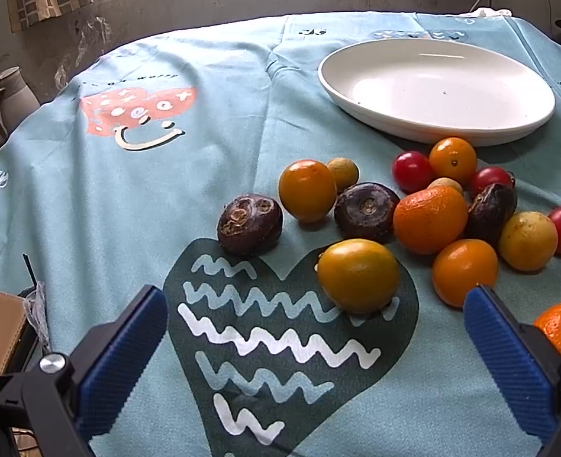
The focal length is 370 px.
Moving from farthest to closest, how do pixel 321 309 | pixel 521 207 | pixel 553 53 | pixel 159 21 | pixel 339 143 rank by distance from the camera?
pixel 159 21, pixel 553 53, pixel 339 143, pixel 521 207, pixel 321 309

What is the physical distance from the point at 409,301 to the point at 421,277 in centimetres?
1.9

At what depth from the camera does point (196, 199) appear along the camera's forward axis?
26.8 centimetres

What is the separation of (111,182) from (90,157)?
0.158 ft

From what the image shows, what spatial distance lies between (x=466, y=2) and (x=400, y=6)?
0.798ft

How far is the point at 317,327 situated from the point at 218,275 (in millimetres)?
68

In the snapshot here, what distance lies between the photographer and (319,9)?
1.02 m

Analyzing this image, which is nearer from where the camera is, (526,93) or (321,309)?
(321,309)

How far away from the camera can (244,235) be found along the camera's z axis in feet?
0.73

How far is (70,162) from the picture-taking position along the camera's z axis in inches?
12.09

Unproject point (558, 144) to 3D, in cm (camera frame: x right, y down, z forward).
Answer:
(26.1, -7.1, 26.1)

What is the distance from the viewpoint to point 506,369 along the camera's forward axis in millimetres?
78

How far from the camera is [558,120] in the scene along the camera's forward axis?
0.29 m

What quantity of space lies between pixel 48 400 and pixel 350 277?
14.5cm

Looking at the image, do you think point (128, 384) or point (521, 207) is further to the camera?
point (521, 207)

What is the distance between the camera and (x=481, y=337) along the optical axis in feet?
0.32

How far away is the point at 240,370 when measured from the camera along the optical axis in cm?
17.0

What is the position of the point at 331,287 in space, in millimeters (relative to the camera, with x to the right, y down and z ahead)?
(25, 30, 181)

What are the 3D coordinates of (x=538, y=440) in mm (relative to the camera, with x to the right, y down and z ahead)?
(113, 103, 114)

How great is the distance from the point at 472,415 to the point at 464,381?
19 millimetres

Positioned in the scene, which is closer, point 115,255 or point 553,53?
point 115,255

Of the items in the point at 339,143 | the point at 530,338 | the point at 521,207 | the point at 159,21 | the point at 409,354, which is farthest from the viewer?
the point at 159,21

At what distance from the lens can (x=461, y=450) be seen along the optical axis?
0.400 feet
